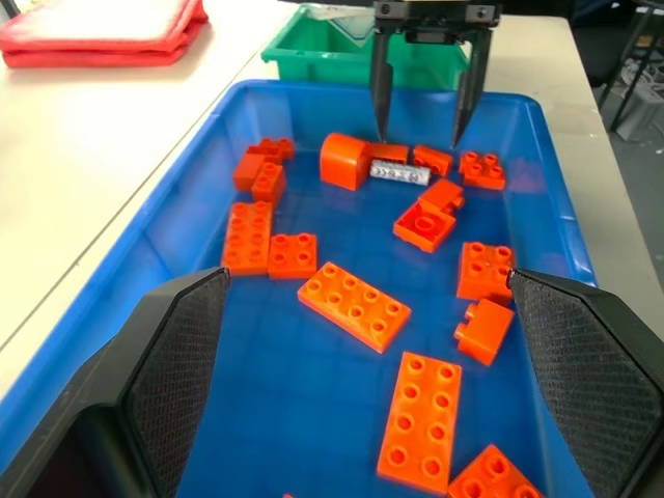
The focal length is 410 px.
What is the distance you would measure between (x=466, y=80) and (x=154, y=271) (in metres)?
0.223

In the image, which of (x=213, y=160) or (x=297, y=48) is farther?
(x=297, y=48)

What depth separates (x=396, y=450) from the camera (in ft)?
0.579

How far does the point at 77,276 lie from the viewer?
271mm

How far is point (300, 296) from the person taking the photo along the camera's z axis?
9.35 inches

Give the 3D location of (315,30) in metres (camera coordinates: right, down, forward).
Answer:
(-0.017, -0.218, 0.398)

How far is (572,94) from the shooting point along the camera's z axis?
0.422m

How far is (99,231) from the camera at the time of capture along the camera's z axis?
11.76 inches

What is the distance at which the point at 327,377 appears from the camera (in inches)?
8.27

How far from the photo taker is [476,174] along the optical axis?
0.298m

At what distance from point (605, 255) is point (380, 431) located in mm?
183

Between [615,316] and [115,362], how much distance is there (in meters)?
0.081

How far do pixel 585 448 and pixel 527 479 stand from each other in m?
0.118

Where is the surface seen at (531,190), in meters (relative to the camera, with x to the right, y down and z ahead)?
(0.118, -0.036, 0.241)

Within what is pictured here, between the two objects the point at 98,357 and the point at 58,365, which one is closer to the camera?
the point at 98,357

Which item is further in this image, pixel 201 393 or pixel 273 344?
pixel 273 344

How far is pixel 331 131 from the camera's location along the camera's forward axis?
0.329m

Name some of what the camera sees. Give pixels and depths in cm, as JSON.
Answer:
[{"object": "battery", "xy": [399, 174], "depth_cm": 30.5}]
